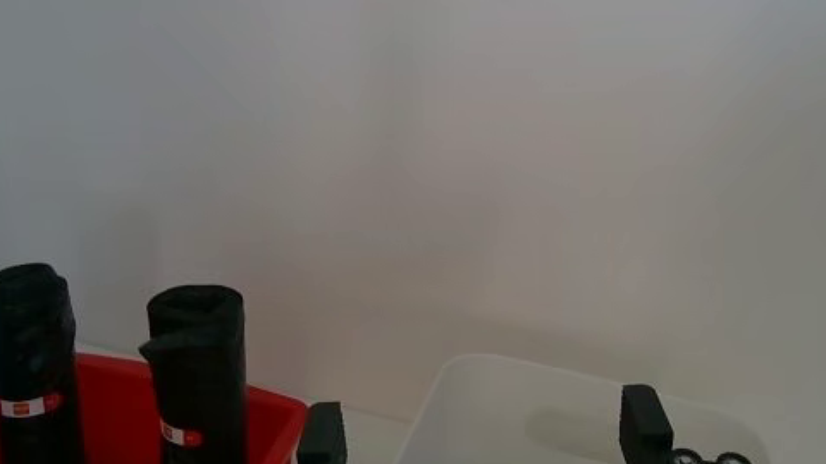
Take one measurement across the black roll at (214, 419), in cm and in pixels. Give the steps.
Real size ≈ 4.3 cm
Opposite edges: (161, 421), (245, 418)
Size in pixels = √((245 − 161)² + (421 − 418)²) = 84 px
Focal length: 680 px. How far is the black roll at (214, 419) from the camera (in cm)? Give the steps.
Distance from the camera = focal length × real size / size in pixels = 680 × 4.3 / 84 = 34.8 cm
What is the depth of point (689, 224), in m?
0.45
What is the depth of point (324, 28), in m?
0.45
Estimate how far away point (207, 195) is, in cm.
50.5
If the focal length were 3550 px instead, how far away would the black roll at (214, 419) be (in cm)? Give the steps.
Distance from the camera = focal length × real size / size in pixels = 3550 × 4.3 / 84 = 181.7 cm
